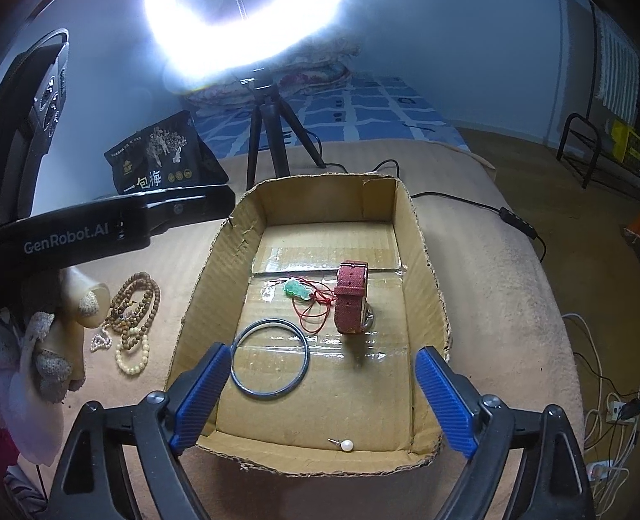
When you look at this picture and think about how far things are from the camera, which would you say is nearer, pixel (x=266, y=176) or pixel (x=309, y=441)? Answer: pixel (x=309, y=441)
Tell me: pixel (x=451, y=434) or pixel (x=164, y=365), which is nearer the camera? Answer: pixel (x=451, y=434)
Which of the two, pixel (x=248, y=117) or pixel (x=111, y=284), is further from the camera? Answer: pixel (x=248, y=117)
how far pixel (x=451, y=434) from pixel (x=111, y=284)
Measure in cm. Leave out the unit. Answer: 44.6
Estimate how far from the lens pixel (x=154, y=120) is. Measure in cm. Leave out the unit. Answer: 76.2
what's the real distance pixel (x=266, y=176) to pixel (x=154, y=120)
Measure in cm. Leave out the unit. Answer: 78.2
